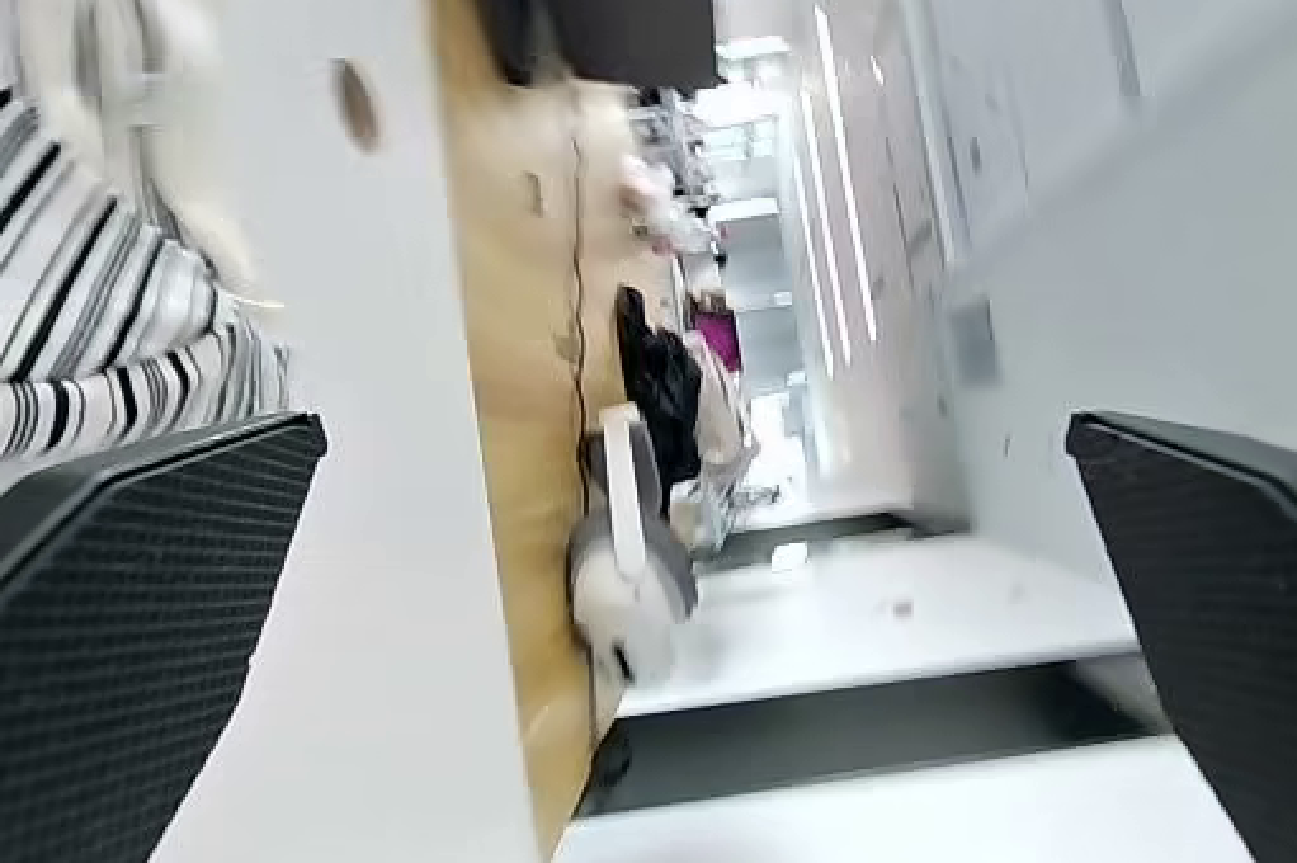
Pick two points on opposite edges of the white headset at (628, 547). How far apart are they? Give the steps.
Physical size ≈ 9.6 cm
Edges: (568, 565), (673, 534)
Apparent size = √((673 − 568)² + (565 − 534)²) = 109 px
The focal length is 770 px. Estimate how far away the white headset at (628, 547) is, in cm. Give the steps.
Depth = focal length × physical size ÷ apparent size = 770 × 9.6 ÷ 109 = 67.8 cm
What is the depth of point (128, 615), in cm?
6.9
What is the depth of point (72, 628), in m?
0.06
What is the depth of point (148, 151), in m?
0.23
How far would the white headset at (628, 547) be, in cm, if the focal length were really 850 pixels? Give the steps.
Depth = focal length × physical size ÷ apparent size = 850 × 9.6 ÷ 109 = 74.9 cm
